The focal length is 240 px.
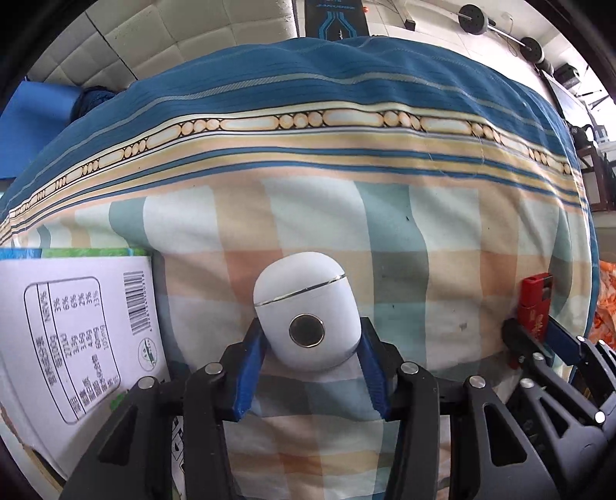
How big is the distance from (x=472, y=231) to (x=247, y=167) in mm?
123

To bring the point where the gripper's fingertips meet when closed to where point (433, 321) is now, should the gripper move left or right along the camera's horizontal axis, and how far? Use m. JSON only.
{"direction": "right", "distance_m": 0.069}

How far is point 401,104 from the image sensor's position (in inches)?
3.72

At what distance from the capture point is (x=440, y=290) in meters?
0.113

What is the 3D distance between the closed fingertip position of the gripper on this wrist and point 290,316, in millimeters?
35

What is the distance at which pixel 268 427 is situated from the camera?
12.1cm

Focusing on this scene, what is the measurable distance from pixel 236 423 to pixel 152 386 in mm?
86

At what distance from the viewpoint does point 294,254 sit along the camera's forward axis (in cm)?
10.5

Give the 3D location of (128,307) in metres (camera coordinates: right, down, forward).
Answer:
(-0.090, 0.023, 0.091)

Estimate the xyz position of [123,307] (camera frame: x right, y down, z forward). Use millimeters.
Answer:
(-90, 22, 87)

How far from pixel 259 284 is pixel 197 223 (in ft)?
0.153

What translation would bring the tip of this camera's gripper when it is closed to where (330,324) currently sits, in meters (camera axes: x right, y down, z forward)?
(0.010, -0.008, -0.033)

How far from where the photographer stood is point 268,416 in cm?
12.0

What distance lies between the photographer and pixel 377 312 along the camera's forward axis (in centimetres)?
11.5

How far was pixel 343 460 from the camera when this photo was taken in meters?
0.122

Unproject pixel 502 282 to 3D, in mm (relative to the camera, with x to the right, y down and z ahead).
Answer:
(118, 13, 108)

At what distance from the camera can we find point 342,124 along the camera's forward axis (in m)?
0.101

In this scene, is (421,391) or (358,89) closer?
(421,391)

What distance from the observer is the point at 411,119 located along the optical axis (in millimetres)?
96

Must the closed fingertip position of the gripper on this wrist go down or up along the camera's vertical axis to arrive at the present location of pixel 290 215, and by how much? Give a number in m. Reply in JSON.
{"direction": "up", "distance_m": 0.056}

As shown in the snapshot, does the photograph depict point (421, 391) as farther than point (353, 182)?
No

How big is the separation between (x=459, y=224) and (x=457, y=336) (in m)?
0.066

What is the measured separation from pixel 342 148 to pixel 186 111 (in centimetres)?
9.0

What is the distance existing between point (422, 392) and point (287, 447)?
0.115m

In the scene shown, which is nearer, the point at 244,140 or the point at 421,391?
the point at 421,391
